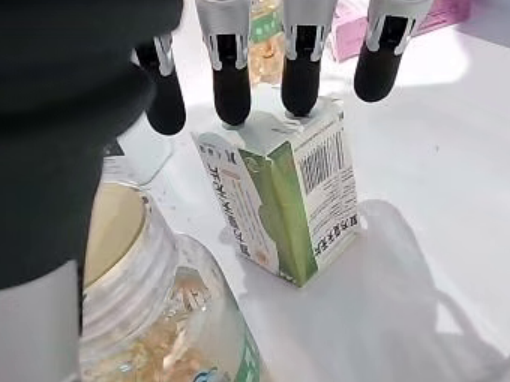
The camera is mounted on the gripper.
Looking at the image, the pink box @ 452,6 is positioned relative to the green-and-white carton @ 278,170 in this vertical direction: up.
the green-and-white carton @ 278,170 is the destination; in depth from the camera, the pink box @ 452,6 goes closer
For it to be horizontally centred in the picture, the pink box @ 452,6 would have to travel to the left.
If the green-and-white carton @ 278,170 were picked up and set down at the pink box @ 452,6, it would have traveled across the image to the right.
